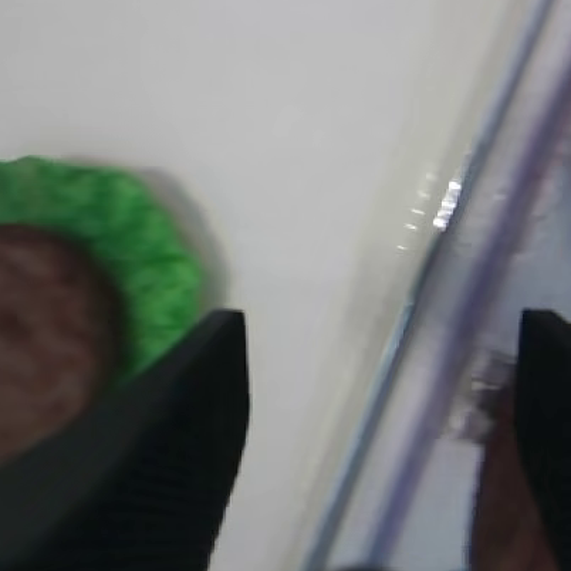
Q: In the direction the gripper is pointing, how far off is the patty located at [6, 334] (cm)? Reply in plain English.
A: About 9.9 cm along the axis.
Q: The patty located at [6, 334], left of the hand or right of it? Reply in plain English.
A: My answer: left.
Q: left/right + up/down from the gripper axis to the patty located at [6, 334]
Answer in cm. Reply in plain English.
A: Move 12.6 cm left and 5.6 cm down.
